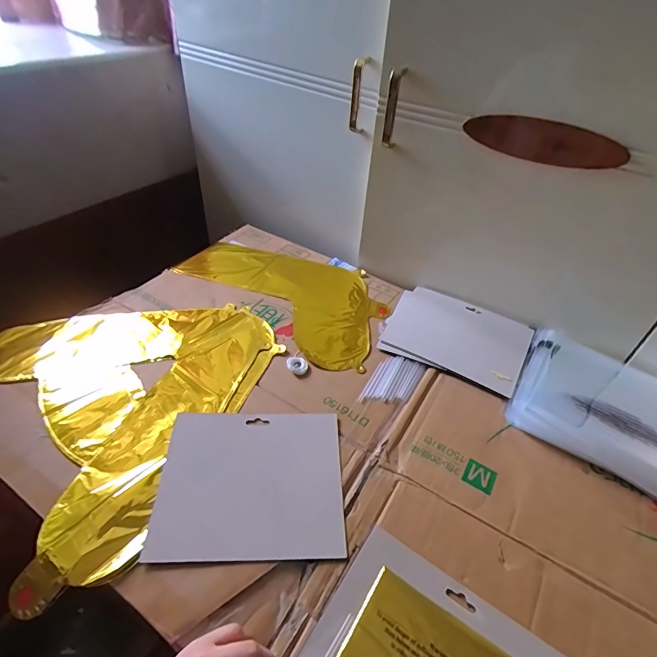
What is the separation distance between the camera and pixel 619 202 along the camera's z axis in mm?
659

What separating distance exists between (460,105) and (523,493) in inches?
21.69

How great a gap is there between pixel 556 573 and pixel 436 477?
0.454 feet

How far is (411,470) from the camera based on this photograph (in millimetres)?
477

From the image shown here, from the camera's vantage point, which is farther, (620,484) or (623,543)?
(620,484)

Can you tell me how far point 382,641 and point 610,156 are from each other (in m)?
0.58

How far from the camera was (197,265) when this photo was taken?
76.4cm

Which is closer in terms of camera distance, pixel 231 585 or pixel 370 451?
pixel 231 585

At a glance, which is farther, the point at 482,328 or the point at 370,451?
the point at 482,328

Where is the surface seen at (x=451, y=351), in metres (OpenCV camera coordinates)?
(0.190, 0.036, 0.637)

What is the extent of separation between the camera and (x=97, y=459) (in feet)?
1.52

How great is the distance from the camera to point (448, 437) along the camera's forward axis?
0.51 metres

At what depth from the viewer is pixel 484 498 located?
1.495ft

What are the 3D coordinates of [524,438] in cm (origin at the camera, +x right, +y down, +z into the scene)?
(24.6, 13.8, 51.8)

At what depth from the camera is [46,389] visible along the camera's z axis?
0.53 meters

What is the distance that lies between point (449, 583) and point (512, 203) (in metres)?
0.60

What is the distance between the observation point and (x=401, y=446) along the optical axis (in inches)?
19.70

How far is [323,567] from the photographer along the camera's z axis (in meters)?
0.40

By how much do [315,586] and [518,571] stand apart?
0.652 ft

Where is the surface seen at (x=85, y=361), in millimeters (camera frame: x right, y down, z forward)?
(-333, 46, 565)

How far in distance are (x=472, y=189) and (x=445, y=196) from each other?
0.05 meters

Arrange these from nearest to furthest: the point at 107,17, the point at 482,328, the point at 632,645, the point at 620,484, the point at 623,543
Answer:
1. the point at 632,645
2. the point at 623,543
3. the point at 620,484
4. the point at 482,328
5. the point at 107,17

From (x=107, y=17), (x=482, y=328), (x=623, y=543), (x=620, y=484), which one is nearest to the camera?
(x=623, y=543)
